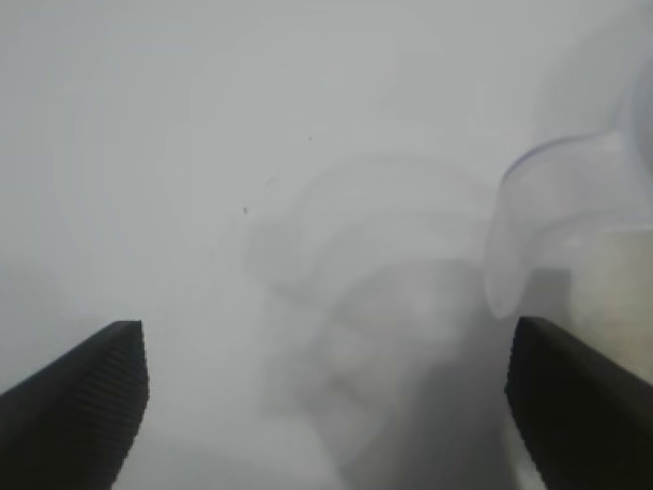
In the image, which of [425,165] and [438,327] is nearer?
[438,327]

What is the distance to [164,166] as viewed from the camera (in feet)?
0.701

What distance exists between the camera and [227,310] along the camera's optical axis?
168mm

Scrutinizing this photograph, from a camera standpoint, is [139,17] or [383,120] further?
[139,17]

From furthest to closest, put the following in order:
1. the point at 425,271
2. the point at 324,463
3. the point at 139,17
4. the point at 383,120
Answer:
the point at 139,17
the point at 383,120
the point at 425,271
the point at 324,463

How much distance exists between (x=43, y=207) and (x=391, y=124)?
0.134 metres

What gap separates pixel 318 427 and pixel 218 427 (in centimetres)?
2.6

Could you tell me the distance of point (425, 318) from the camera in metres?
0.159

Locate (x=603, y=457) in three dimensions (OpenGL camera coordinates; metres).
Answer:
(0.043, -0.033, -0.087)

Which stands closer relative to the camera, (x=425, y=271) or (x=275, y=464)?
(x=275, y=464)

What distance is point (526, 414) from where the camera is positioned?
0.116m

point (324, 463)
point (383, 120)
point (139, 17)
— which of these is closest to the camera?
point (324, 463)

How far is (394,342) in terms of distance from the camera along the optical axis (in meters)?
0.155

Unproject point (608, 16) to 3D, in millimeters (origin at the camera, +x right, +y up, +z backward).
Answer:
(125, 102, -243)

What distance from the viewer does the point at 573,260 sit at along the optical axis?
166 mm

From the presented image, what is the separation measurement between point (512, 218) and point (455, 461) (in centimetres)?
8.0

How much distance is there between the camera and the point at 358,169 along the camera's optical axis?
0.658 feet

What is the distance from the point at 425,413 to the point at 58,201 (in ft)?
0.499

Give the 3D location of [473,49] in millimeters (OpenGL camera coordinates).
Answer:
(64, 85, -239)

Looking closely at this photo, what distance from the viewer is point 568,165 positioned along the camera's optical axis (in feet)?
0.623

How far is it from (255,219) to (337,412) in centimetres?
7.4

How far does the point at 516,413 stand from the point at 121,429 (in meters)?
0.082

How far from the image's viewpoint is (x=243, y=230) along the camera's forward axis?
0.188 meters
